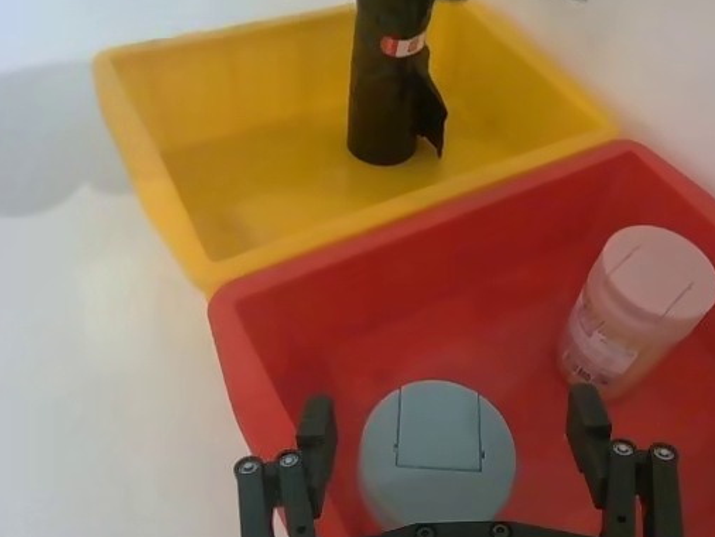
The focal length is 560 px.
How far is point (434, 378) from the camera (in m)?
0.282
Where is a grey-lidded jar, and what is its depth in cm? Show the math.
Position in the image: (438, 445)
Edge pixels: (359, 459), (513, 444)
Span in the image = √((513 − 359)² + (459 − 444)²) = 155 px
Actual span ≈ 4.9 cm
Depth = focal length × actual span ÷ span in the image = 560 × 4.9 ÷ 155 = 17.7 cm
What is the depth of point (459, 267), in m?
0.291
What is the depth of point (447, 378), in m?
0.283
